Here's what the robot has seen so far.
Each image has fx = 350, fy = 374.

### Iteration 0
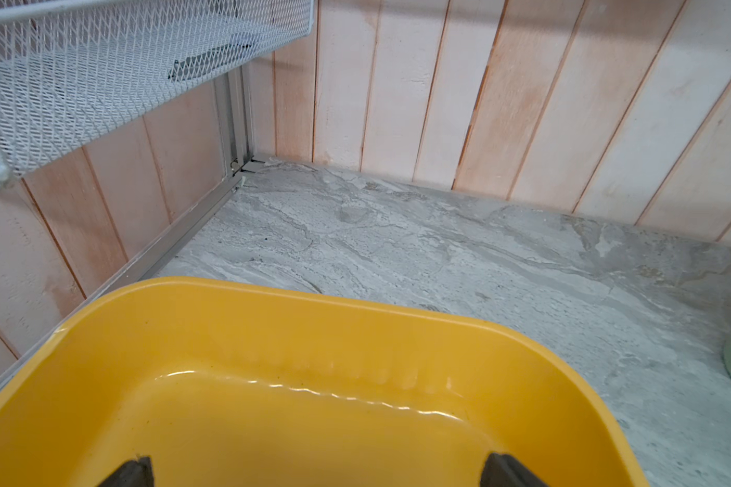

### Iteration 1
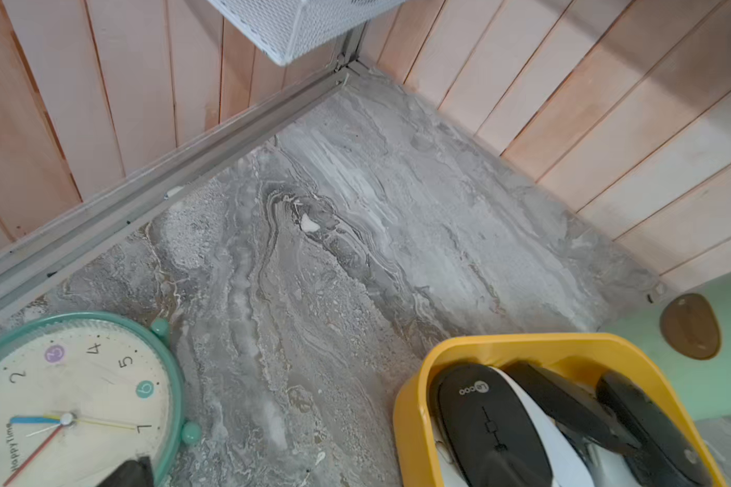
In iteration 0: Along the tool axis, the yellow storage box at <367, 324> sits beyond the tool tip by 9 centimeters.
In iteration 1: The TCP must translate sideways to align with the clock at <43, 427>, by 15 centimeters to the left.
